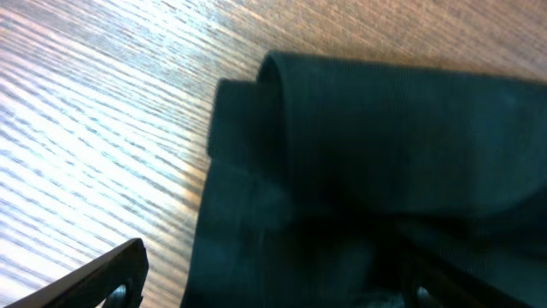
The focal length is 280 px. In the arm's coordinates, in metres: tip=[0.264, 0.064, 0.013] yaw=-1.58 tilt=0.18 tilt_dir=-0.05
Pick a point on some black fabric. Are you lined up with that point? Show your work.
Black fabric: pixel (361, 149)
Spot straight below the gripper: (271, 224)
Error right in the picture ≈ 0.032 m
Error up in the picture ≈ 0.034 m
Picture right, in the arm's axes = (cos(yaw), sin(yaw)) = (cos(-1.58), sin(-1.58)) = (-0.009, -1.000)
Picture up, in the arm's axes = (-sin(yaw), cos(yaw)) = (1.000, -0.009)
Move = error right * picture right + error up * picture up = 0.032 * (-0.009, -1.000) + 0.034 * (1.000, -0.009) = (0.034, -0.032) m
Target = tip + move = (0.264, 0.064) + (0.034, -0.032) = (0.298, 0.032) m
Distance to move = sqrt(0.034^2 + (-0.032)^2) = 0.047 m
Lined up (within 0.02 m)? 0.047 >= 0.02, so no
